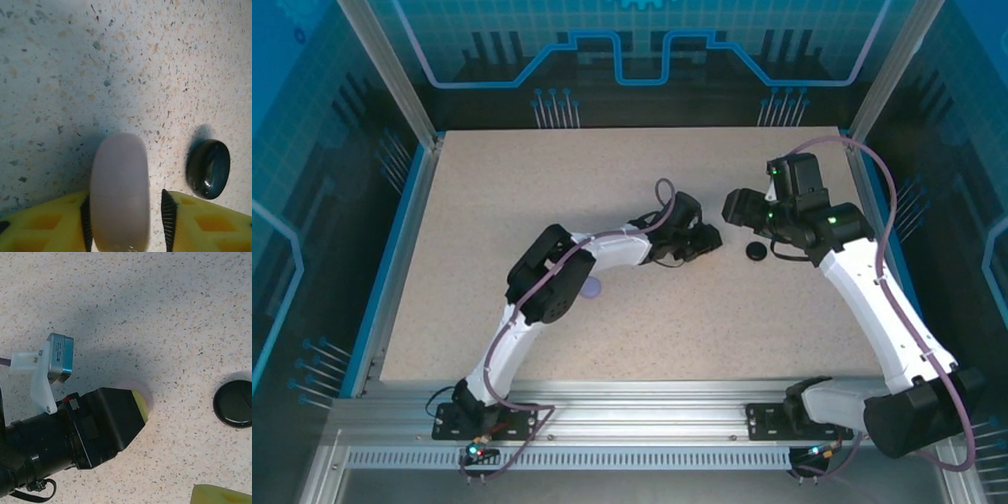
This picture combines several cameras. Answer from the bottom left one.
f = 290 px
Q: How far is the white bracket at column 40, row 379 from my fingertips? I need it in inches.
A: The gap from the gripper tips to the white bracket at column 40, row 379 is around 6.8 in.
